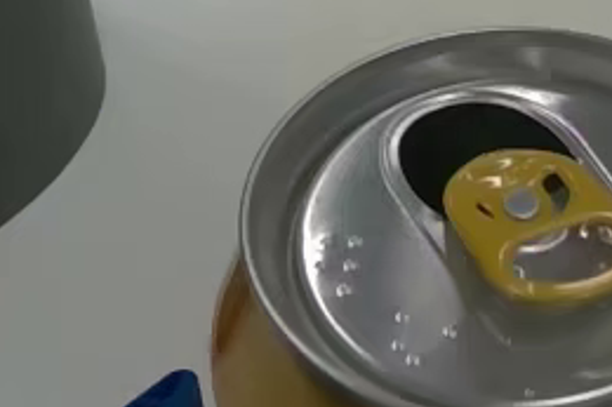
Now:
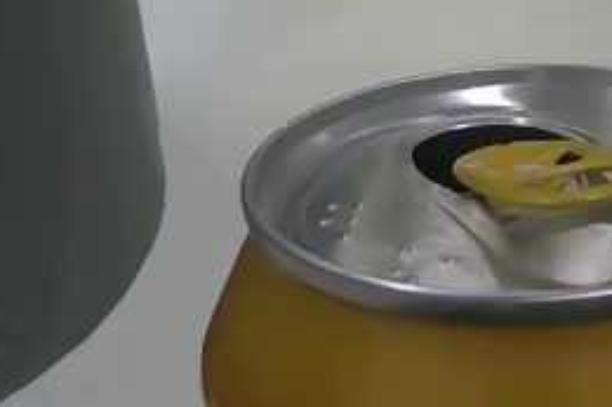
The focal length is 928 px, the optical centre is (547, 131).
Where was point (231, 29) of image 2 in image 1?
out of view
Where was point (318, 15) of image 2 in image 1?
out of view
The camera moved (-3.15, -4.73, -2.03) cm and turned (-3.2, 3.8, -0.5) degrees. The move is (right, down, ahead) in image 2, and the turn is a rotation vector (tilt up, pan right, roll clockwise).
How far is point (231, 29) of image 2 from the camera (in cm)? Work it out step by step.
Same point in image 1: out of view, so can't triangulate
Depth ≈ 36.4 cm
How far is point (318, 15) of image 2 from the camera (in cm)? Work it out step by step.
Same point in image 1: out of view, so can't triangulate
Depth ≈ 37.4 cm
